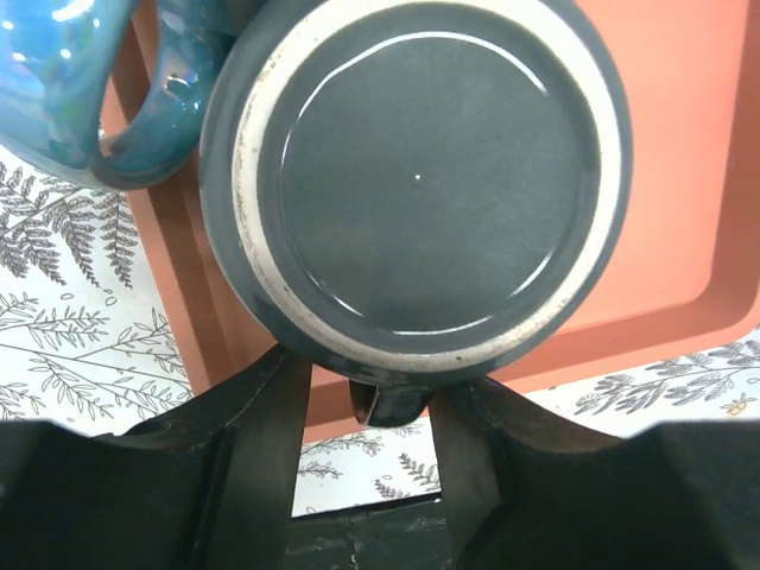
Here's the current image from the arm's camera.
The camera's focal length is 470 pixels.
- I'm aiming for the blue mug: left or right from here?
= left
